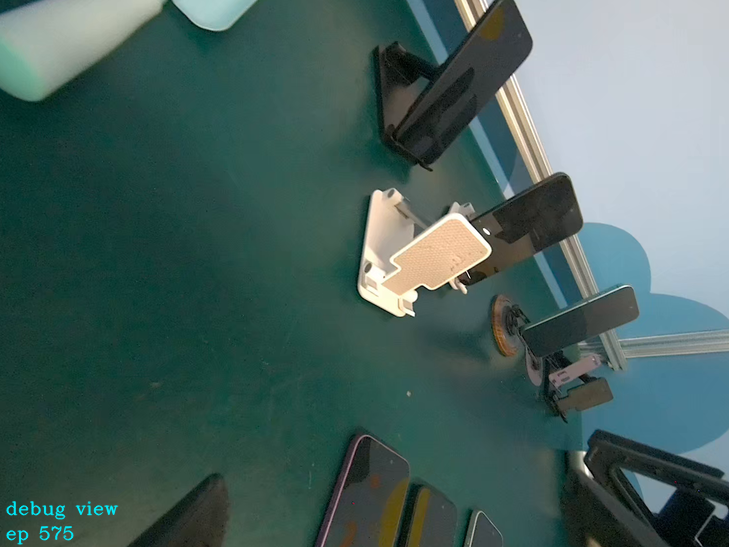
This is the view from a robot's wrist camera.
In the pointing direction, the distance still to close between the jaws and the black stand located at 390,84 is 37.0 centimeters.
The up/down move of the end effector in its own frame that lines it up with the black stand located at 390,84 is 11.8 centimeters up.
